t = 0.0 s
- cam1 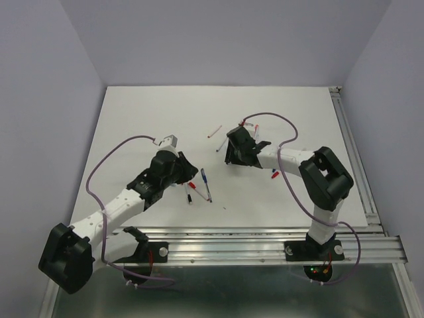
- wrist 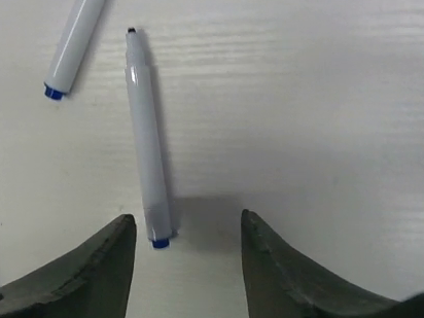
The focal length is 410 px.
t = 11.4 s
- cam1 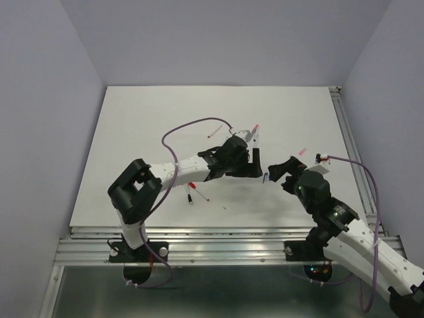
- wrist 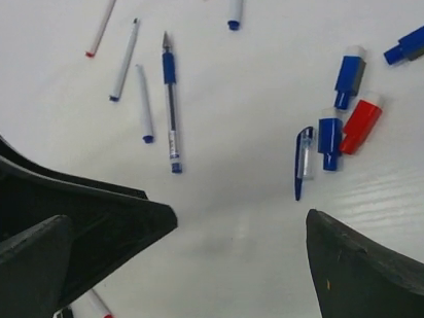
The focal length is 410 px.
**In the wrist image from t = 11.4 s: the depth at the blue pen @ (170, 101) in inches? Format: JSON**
{"result_in": 14.5}

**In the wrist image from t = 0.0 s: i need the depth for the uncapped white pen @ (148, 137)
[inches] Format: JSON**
{"result_in": 6.3}

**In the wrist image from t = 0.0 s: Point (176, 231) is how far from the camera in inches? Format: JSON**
{"result_in": 6.6}

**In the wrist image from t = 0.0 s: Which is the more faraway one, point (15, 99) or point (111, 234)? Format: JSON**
{"result": "point (15, 99)"}

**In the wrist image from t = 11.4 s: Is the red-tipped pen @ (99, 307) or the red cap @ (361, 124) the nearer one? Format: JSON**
{"result": "red cap"}

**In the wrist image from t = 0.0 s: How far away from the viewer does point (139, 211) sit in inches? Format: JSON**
{"result_in": 6.7}

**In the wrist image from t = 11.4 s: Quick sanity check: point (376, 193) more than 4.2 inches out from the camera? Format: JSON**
{"result": true}

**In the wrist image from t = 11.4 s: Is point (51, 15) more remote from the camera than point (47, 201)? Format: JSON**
{"result": true}

